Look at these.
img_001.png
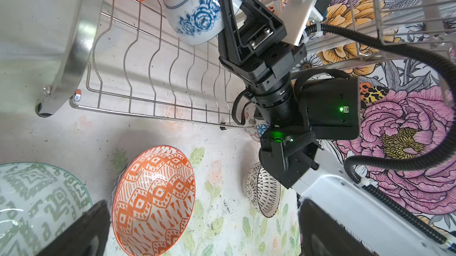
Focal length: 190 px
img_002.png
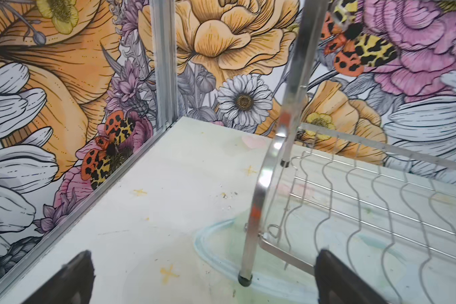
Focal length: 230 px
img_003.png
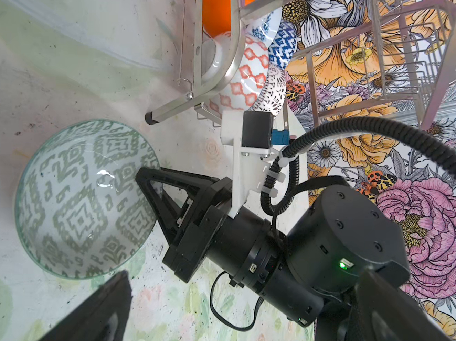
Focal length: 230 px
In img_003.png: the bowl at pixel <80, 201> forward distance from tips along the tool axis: 11.0 cm.
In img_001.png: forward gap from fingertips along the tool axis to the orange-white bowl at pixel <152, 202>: 12.8 cm.
